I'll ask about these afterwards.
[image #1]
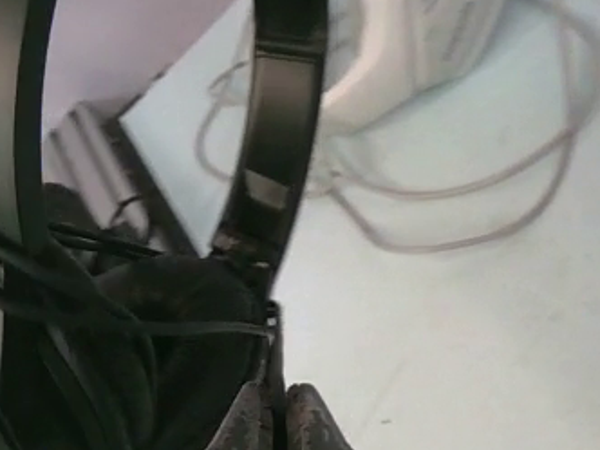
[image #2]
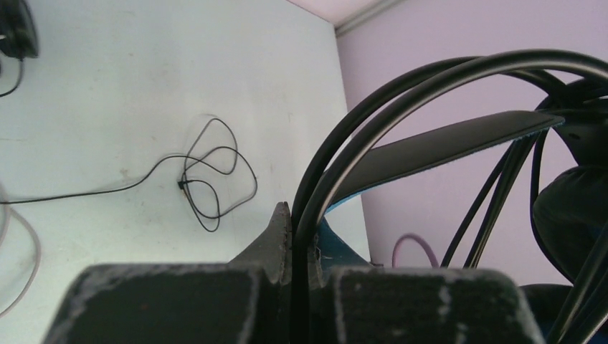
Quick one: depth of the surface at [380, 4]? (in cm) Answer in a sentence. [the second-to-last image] The depth is 47.2 centimeters.
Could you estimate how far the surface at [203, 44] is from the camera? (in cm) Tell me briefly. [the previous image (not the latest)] About 73.0 centimeters from the camera.
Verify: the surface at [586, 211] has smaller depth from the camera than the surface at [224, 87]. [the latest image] Yep
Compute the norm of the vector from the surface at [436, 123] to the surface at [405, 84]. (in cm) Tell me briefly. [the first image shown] Around 3.8 centimeters, point to point.
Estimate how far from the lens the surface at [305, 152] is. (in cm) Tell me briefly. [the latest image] Estimated at 73.9 centimeters.
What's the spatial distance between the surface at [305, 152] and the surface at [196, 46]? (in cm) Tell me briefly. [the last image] About 32.1 centimeters, straight-line.
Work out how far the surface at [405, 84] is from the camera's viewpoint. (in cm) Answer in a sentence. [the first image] That's 50.1 centimeters.
